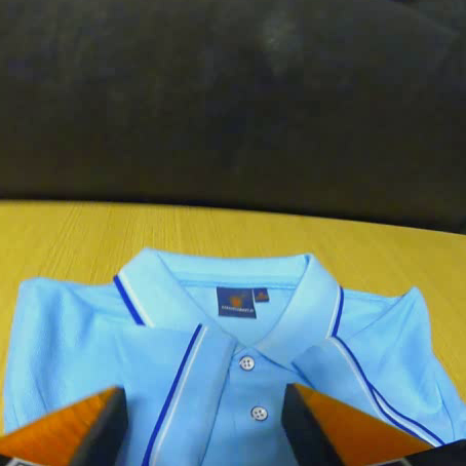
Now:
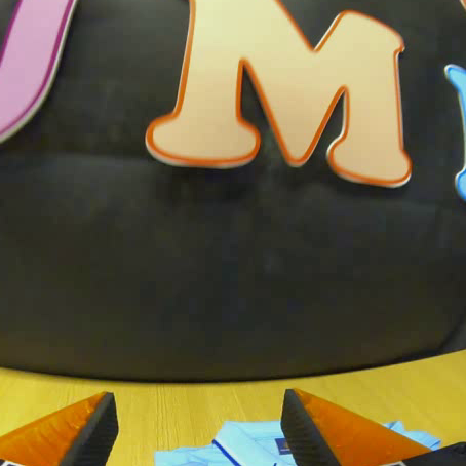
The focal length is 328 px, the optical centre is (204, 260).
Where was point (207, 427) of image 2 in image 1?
[118, 255]
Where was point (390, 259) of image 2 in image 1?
[402, 65]
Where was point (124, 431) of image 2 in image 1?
[2, 260]
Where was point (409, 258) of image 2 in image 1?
[427, 74]
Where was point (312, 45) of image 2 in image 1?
out of view
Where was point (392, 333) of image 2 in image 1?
[406, 179]
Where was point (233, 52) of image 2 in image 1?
out of view
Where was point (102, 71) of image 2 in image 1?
out of view
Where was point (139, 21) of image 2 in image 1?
out of view
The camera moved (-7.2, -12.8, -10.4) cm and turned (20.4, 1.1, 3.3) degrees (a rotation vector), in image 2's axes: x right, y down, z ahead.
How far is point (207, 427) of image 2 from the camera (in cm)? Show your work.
Match in image 1: (118, 255)
Lens distortion: too large to triangulate
Estimated depth ≈ 33.3 cm
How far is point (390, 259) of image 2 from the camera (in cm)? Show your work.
Match in image 1: (402, 65)
Lens distortion: too large to triangulate
Estimated depth ≈ 38.1 cm
